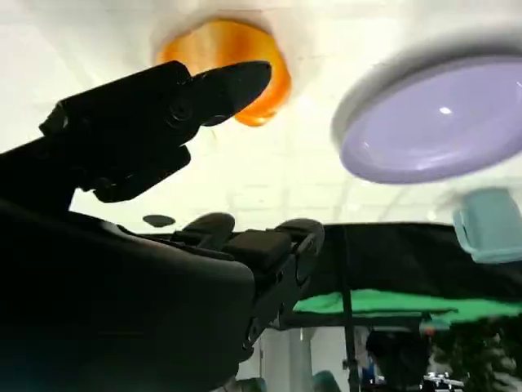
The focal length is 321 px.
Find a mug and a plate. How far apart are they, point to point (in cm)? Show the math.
Mug: at (488, 225), depth ≈ 45.5 cm
Plate: at (441, 123), depth ≈ 32.0 cm
Offset in the image plane ≈ 18.5 cm
Depth offset = 45.5 - 32.0 = 13.5 cm
Total distance = sqrt(offset in the image plane^2 + depth offset^2) = sqrt(18.5^2 + 13.5^2) = 22.9 cm
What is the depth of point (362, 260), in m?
0.90
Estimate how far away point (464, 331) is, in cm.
378.9
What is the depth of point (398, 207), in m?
0.54
